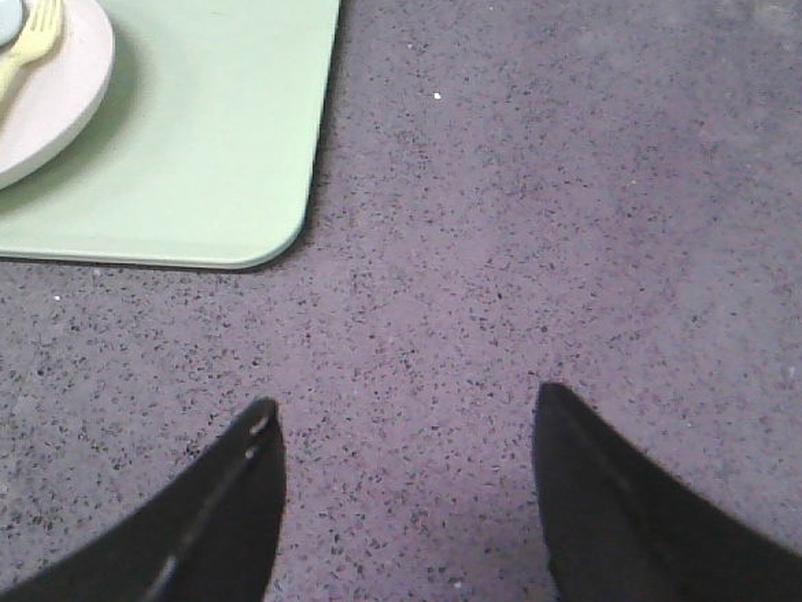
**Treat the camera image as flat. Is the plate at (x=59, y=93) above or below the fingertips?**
Above

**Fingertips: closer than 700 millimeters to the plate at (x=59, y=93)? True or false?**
True

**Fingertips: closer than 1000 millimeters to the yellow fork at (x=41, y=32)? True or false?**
True

